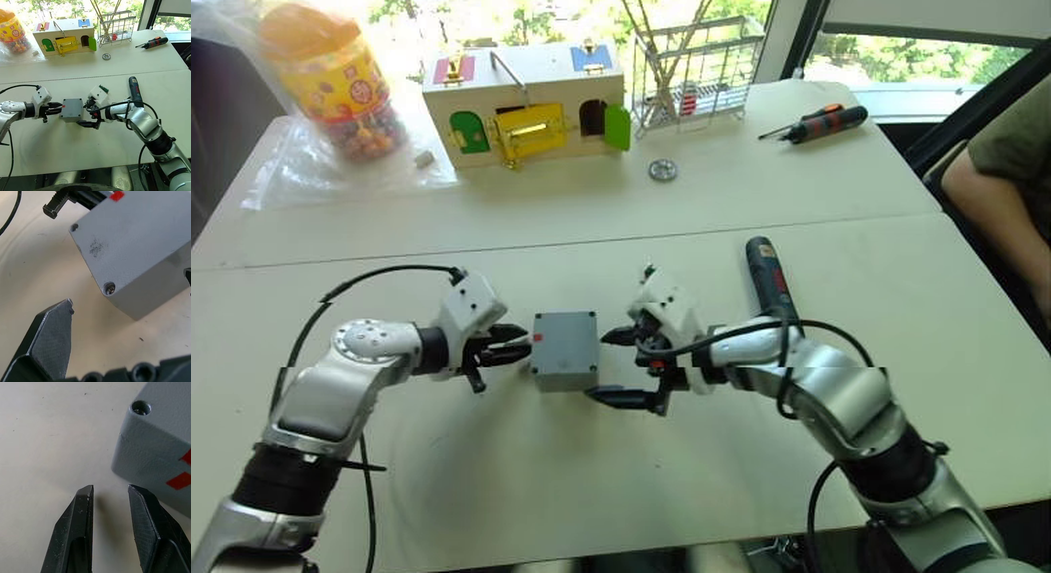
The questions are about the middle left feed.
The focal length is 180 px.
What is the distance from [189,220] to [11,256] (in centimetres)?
25.6

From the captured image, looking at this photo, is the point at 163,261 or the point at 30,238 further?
the point at 30,238

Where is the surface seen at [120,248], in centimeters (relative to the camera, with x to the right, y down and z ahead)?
(1.6, -2.4, 11.2)

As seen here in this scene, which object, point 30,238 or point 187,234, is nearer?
point 187,234

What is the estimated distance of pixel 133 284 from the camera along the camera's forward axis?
10.3 centimetres

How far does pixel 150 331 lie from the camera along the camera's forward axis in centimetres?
14.1

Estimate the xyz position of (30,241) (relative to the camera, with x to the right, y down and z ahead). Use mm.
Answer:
(-97, -68, 273)

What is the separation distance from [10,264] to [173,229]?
0.787ft

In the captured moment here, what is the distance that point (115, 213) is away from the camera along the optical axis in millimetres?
127

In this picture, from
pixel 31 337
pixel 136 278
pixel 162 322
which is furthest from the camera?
pixel 162 322

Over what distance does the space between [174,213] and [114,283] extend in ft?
0.186

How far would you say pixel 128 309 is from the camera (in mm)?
125

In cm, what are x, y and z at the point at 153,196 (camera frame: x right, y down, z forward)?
(4.0, -6.3, 11.6)

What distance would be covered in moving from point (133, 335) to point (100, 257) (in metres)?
0.073

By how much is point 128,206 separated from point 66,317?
8.9cm

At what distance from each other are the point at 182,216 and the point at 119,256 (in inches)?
1.75

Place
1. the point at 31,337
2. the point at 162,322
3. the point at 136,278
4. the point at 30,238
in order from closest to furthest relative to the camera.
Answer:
the point at 31,337
the point at 136,278
the point at 162,322
the point at 30,238

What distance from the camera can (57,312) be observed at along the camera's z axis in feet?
0.299

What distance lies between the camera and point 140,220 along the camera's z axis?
0.372 feet

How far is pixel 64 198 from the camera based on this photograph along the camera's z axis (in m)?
0.173

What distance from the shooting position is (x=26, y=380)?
6.6 centimetres

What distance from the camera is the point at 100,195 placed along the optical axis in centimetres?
16.6

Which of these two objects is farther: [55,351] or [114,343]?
[114,343]
